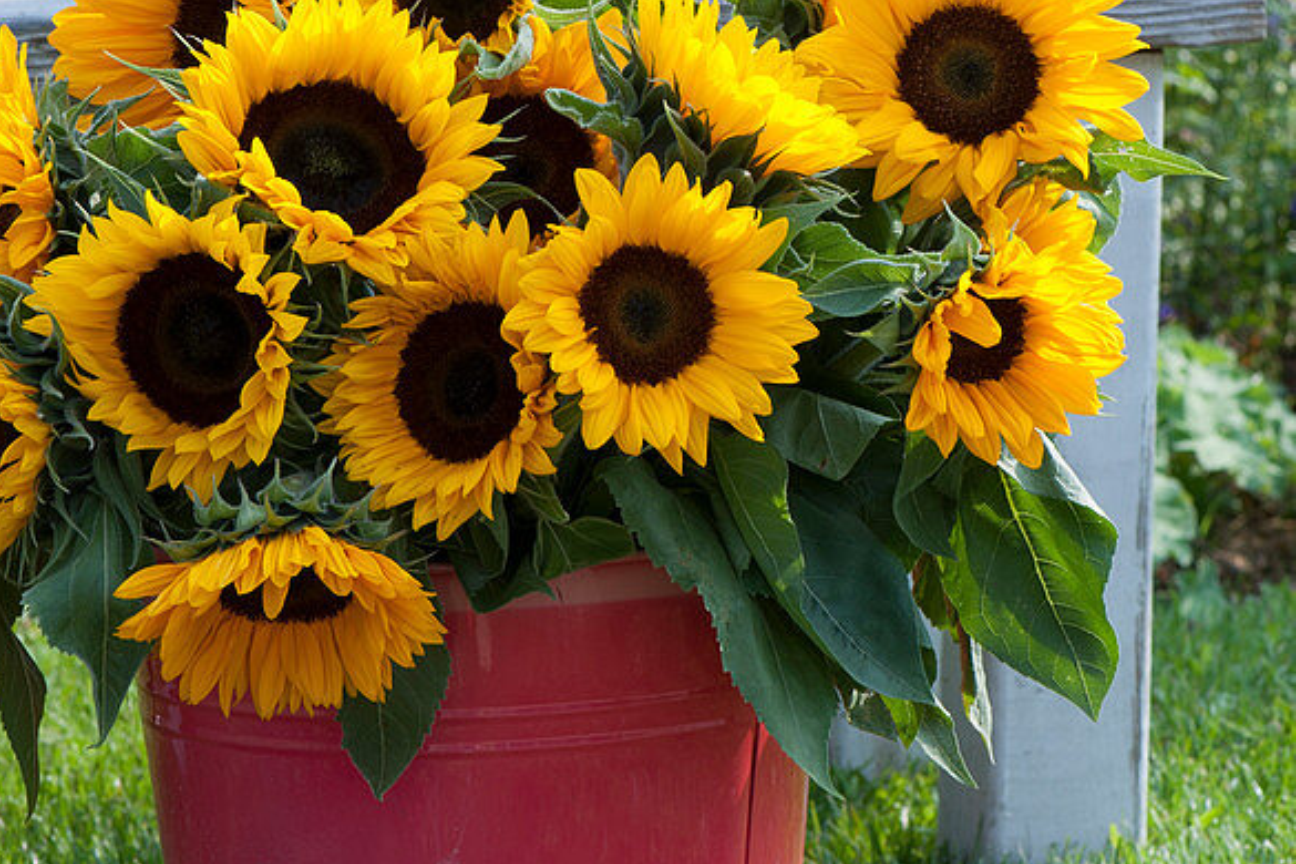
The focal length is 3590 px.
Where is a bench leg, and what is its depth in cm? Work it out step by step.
Location: (1033, 723)
Endpoints: (1033, 862), (1157, 58)
Span in the image = √((1157 − 1033)² + (862 − 58)²) = 814 px
Physical span ≈ 43.5 cm
Distance from the camera = focal length × physical span / span in the image = 3590 × 43.5 / 814 = 191.8 cm
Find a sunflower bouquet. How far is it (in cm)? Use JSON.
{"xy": [486, 273], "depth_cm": 139.3}
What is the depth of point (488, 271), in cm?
139.2
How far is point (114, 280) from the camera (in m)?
1.375
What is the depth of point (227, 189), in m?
1.390
